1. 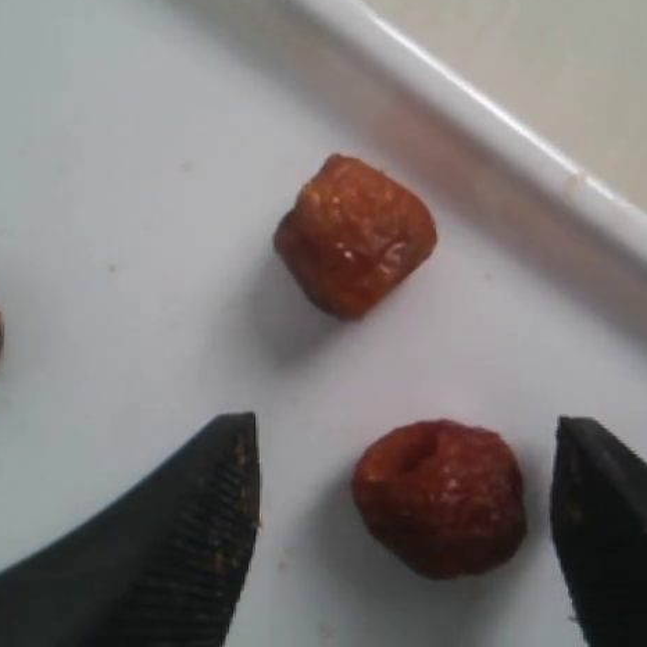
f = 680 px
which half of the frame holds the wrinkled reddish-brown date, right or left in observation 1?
right

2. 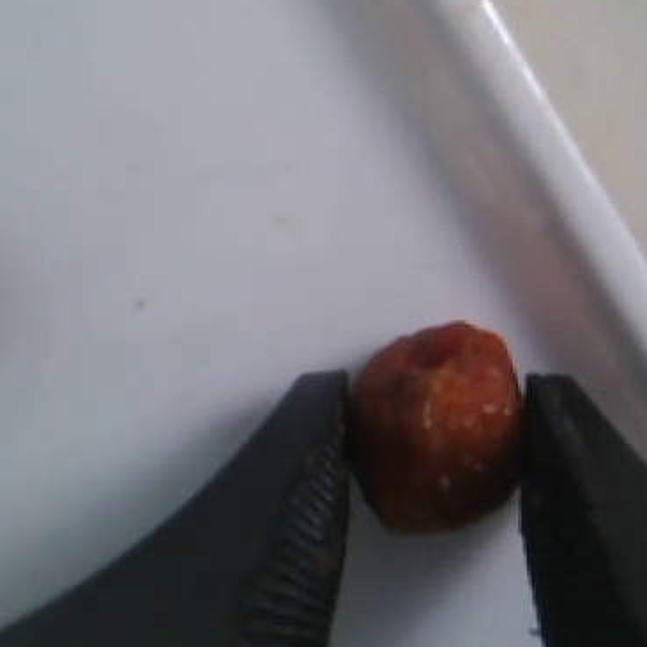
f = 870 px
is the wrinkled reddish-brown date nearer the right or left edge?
right

